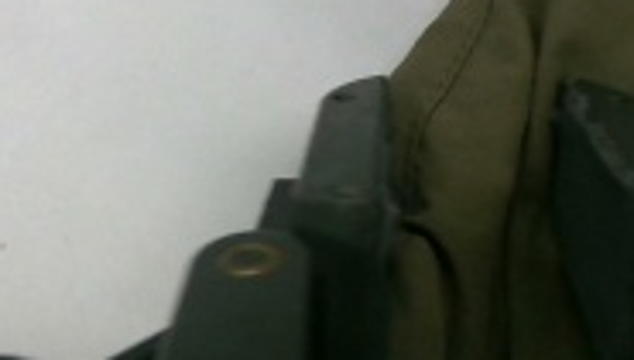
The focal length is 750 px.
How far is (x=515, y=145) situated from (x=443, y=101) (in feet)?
0.038

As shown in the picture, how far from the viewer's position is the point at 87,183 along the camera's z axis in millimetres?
124

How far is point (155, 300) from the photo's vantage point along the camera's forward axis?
121mm

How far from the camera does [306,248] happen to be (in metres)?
0.076

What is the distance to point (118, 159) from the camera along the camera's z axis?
124 millimetres

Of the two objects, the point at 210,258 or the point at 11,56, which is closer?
the point at 210,258

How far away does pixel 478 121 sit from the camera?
98mm

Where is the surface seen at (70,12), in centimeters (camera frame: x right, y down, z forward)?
(-4.1, -2.9, 12.9)

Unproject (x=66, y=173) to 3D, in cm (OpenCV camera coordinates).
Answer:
(-3.9, -0.2, 12.5)

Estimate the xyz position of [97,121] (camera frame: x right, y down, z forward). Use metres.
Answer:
(-0.035, -0.010, 0.126)

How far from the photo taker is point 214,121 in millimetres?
123

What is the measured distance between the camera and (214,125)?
0.123m

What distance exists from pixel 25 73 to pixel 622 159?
0.317 feet

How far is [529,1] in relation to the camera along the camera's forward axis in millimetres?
103

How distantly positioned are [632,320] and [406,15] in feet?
0.202

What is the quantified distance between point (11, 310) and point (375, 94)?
0.221 feet

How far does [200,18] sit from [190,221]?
34 millimetres

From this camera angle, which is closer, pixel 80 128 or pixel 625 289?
pixel 625 289

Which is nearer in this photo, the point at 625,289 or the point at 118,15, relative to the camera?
the point at 625,289

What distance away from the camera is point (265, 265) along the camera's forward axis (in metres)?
0.073
